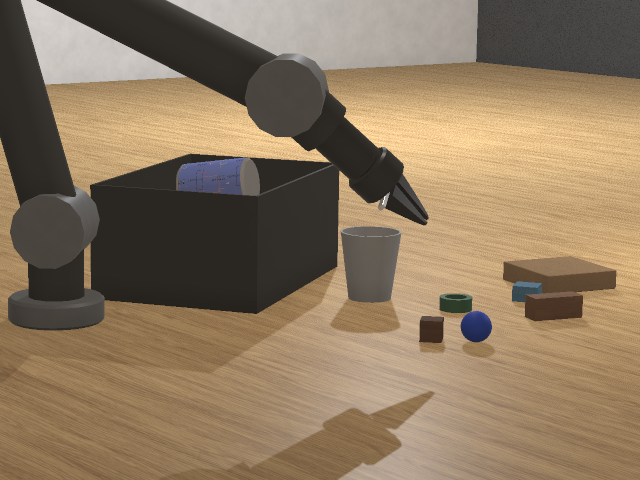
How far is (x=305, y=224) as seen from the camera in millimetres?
2720

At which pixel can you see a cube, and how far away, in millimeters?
[431, 329], 2381 millimeters

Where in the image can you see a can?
(220, 177)

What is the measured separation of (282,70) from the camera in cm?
228.0

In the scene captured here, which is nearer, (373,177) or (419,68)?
(373,177)

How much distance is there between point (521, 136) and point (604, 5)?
79.33 inches

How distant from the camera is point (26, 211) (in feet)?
7.864

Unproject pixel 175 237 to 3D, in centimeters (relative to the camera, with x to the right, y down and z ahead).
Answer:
(-20.8, -0.4, 255.8)

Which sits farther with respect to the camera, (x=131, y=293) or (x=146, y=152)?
(x=146, y=152)

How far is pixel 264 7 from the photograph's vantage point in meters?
6.369

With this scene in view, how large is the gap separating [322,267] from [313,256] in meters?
0.053

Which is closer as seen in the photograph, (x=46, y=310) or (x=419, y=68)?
(x=46, y=310)

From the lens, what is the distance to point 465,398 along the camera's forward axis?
2110 millimetres

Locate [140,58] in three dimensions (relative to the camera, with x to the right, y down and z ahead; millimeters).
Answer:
(-613, -619, 6067)

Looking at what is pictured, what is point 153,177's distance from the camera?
2794 millimetres

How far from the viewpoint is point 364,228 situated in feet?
8.788

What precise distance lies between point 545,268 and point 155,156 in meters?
1.607

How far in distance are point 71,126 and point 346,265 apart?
222.4 centimetres

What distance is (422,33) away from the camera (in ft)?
22.542
